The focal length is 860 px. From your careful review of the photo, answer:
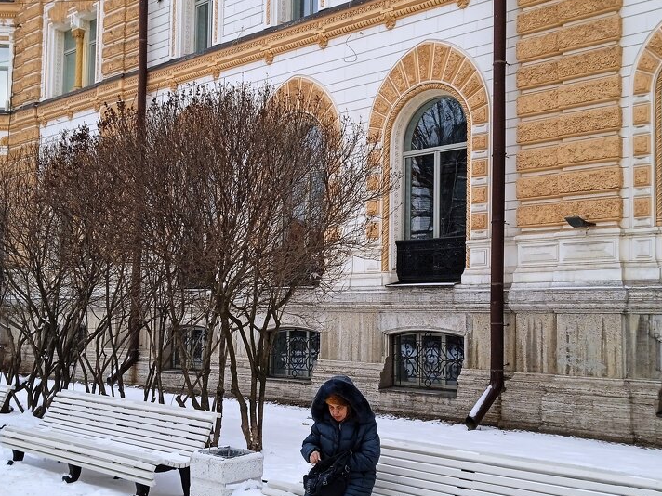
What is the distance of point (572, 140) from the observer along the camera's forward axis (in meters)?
12.9

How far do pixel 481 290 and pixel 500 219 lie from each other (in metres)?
1.17

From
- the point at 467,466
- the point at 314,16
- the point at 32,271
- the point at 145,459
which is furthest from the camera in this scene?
the point at 314,16

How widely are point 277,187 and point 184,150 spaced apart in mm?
1247

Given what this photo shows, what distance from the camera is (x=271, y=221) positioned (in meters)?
10.0

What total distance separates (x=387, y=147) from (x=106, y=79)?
978cm

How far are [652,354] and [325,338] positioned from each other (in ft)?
20.1

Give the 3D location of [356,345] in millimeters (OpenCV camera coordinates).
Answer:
(459, 1760, 15361)

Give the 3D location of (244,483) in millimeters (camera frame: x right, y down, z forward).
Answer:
(-788, 2159, 7832)

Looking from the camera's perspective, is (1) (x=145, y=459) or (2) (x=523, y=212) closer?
(1) (x=145, y=459)

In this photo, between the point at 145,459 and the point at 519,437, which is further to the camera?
the point at 519,437

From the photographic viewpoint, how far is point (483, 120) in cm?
1432

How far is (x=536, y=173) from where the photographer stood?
13400 mm

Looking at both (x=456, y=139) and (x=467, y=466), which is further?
(x=456, y=139)

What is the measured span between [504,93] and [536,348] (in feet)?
13.6

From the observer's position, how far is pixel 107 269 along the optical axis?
1352 centimetres

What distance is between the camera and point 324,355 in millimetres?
15919

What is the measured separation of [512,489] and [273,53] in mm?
13294

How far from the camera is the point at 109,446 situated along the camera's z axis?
29.7ft

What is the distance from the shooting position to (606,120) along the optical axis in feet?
41.3

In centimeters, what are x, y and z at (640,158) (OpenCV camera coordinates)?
(443, -128, 1231)

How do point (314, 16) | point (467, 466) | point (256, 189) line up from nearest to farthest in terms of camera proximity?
point (467, 466), point (256, 189), point (314, 16)

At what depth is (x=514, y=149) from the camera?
1383cm
